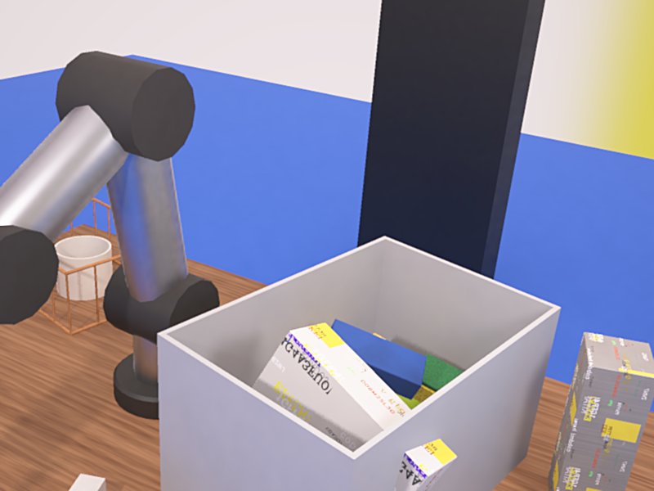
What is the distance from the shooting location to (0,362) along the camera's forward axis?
107.6 centimetres

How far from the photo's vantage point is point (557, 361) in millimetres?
2636

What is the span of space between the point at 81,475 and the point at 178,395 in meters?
0.176

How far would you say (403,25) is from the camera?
2.622 m

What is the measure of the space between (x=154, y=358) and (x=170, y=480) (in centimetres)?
18.9

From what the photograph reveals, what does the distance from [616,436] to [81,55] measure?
0.712 m

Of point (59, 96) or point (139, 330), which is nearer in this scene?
point (59, 96)

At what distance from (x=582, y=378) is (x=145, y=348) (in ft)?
1.746

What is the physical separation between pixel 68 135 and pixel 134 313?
0.840ft

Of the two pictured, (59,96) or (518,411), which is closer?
(59,96)

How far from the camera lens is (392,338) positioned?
1066 mm

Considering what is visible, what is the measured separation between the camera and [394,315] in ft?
3.451

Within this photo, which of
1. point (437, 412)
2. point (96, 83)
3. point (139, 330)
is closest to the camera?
point (437, 412)

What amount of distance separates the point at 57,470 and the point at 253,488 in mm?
297

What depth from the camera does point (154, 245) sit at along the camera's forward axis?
892 millimetres

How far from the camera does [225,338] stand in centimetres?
84.0

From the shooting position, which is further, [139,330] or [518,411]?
[139,330]

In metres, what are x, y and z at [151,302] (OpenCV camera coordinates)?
(-0.216, 0.070, 0.932)

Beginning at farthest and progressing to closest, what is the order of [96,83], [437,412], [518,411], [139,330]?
[139,330] → [518,411] → [96,83] → [437,412]

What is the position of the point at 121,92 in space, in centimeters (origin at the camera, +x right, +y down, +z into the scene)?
(-21.0, -15.6, 77.2)

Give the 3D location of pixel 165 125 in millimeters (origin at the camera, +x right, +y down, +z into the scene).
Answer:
(-174, -129, 814)

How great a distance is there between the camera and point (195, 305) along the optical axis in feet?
3.134

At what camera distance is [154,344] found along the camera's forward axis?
37.99 inches
